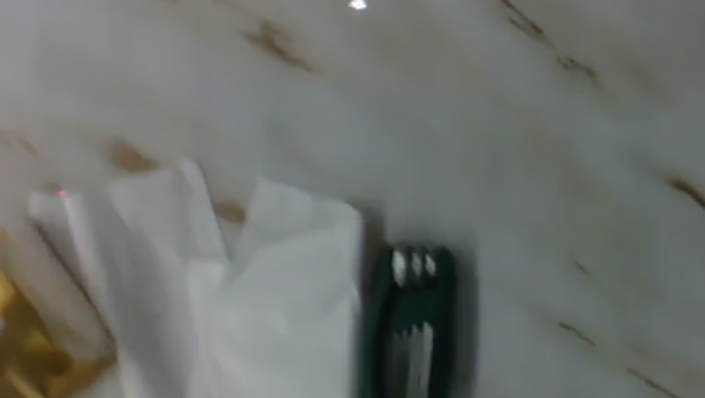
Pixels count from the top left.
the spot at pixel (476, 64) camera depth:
41.9 centimeters
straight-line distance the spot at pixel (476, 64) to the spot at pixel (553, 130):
5.4 centimeters
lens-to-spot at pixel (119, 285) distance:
42.9 centimeters
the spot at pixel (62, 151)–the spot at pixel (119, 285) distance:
7.7 centimeters
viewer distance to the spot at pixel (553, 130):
41.8 centimeters
